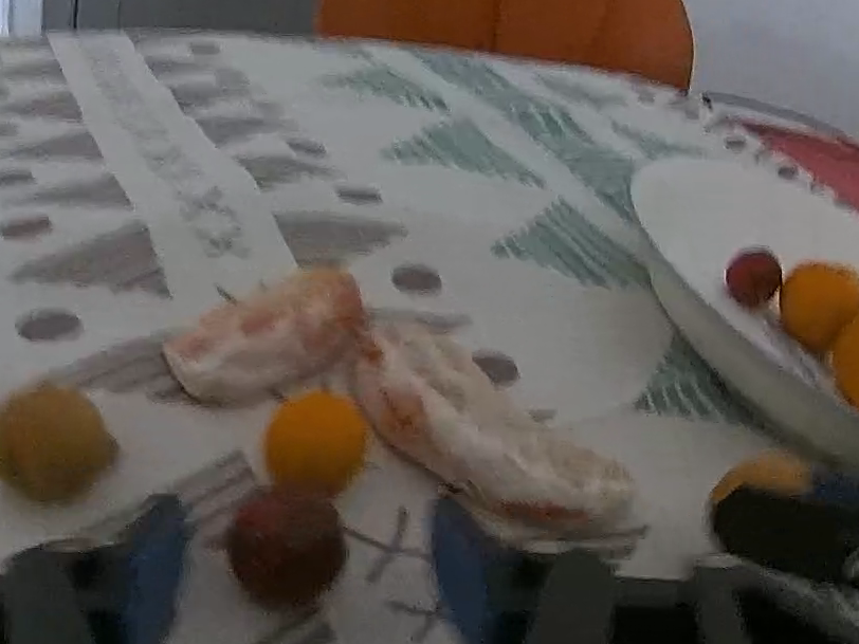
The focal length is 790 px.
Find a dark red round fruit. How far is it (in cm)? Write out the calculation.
Location: (287, 552)
Edge pixels: (226, 548), (345, 548)
Apparent size = 345 − 226 = 119 px
Actual size ≈ 2.4 cm
Distance = focal length × actual size ÷ apparent size = 790 × 2.4 ÷ 119 = 15.9 cm
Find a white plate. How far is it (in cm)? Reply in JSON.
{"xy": [704, 213], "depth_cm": 32.0}
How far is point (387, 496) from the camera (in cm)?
19.1
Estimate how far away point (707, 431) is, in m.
0.229
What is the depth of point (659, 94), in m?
0.550
